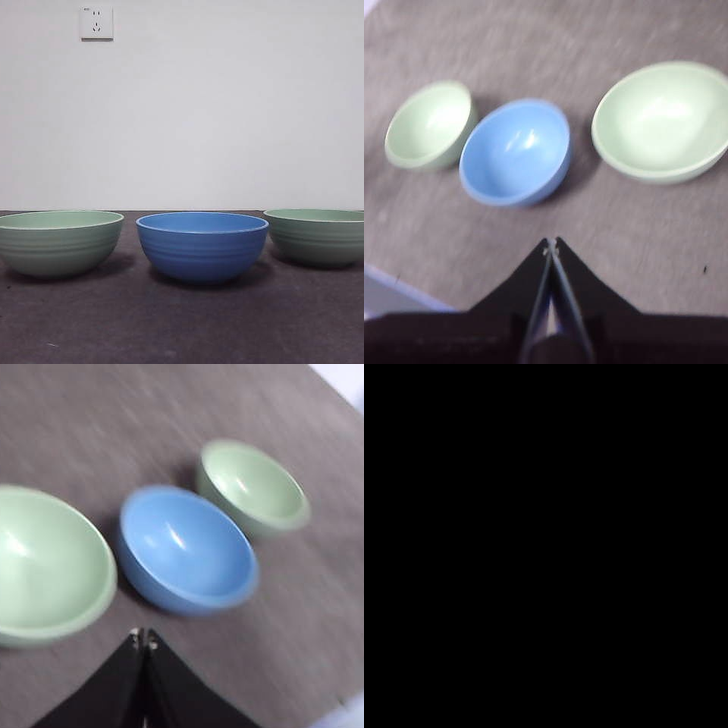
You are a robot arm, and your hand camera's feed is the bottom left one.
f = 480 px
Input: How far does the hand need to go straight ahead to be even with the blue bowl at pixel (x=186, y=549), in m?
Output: 0.350 m.
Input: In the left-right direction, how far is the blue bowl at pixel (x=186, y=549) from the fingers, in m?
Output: Right by 0.045 m.
